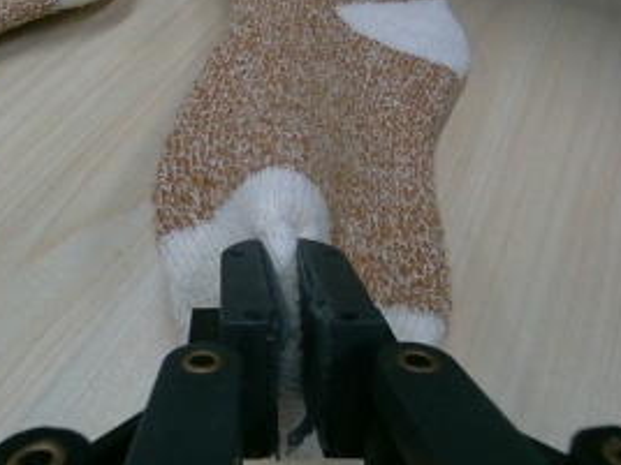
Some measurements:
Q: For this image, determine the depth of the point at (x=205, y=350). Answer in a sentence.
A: From the look of it, the point at (x=205, y=350) is 72 millimetres from the camera.
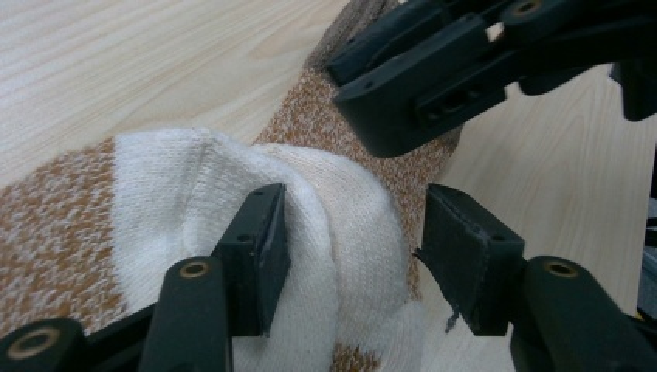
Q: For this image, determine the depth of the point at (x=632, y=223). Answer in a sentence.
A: From the look of it, the point at (x=632, y=223) is 217 millimetres from the camera.
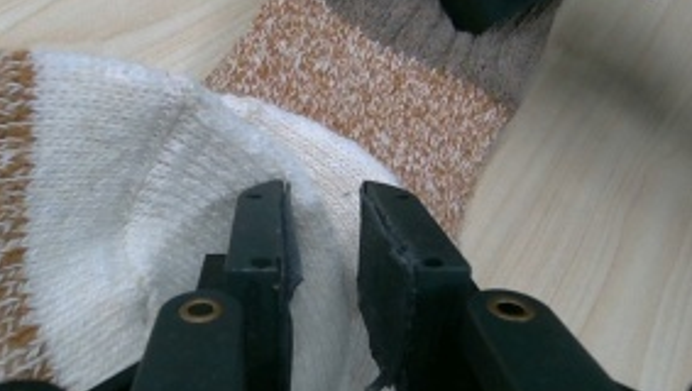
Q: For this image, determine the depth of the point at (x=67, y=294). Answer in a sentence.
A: From the look of it, the point at (x=67, y=294) is 83 millimetres from the camera.
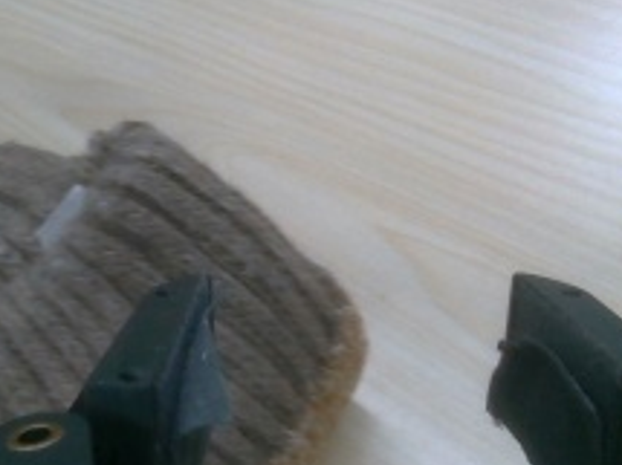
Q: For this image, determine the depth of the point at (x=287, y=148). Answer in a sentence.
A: From the look of it, the point at (x=287, y=148) is 249 millimetres from the camera.
